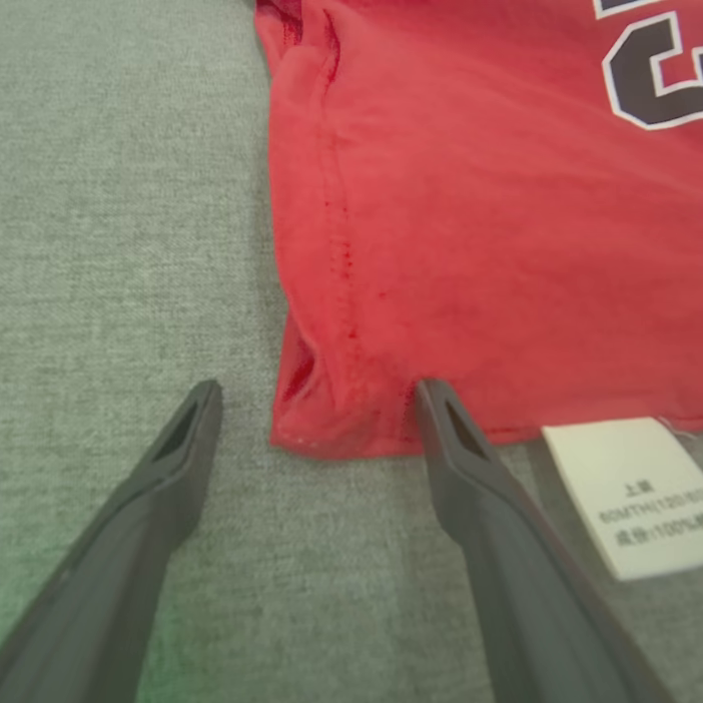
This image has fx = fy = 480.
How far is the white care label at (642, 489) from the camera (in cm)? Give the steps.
True size ≈ 3.3 cm
Endpoints: (607, 421), (684, 570)
Size in the image = sqrt((684 - 607)^2 + (570 - 421)^2) = 168 px
Distance = focal length * true size / size in the image = 480 * 3.3 / 168 = 9.4 cm
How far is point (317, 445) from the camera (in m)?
0.098
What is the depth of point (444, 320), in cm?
11.2
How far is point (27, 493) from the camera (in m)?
0.090
